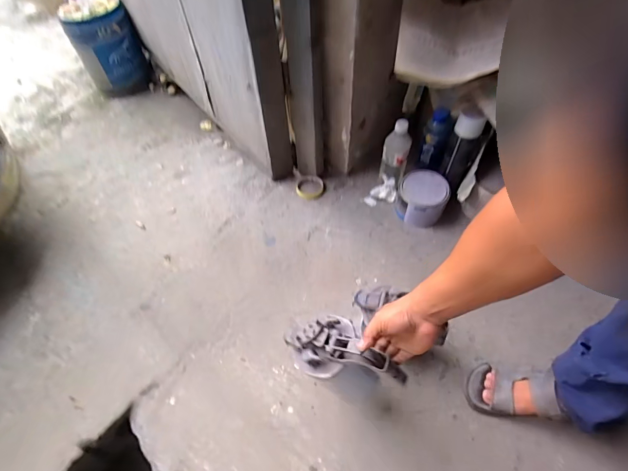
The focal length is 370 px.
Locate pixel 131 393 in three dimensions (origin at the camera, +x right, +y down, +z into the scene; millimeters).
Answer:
(-393, 340, 793)

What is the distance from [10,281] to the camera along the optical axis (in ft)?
3.489

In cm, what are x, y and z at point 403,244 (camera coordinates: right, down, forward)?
(24.4, 2.3, 99.8)

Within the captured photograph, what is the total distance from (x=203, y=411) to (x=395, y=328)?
0.497 meters

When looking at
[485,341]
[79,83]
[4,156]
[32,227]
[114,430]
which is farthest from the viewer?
[79,83]

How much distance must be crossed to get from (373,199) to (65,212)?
107.9cm

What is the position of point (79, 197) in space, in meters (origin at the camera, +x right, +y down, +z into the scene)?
(-0.858, -0.138, 1.349)

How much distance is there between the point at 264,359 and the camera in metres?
0.835

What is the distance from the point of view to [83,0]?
1549mm

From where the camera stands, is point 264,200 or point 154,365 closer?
point 154,365

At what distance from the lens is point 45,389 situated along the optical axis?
801 mm

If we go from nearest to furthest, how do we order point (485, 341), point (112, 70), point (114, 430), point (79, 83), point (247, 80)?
point (114, 430)
point (485, 341)
point (247, 80)
point (112, 70)
point (79, 83)

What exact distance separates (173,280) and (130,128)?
100.8 centimetres

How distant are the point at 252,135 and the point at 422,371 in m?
0.815

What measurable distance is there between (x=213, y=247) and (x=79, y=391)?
0.438 metres

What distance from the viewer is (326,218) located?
3.472 feet

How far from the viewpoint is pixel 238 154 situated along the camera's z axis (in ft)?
4.370

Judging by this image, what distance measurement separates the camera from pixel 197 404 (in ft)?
2.556

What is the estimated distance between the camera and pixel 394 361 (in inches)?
22.83

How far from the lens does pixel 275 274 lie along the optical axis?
96.5cm

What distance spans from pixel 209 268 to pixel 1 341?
21.15 inches

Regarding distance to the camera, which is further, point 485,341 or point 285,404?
point 485,341

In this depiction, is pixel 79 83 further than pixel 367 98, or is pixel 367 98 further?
pixel 79 83
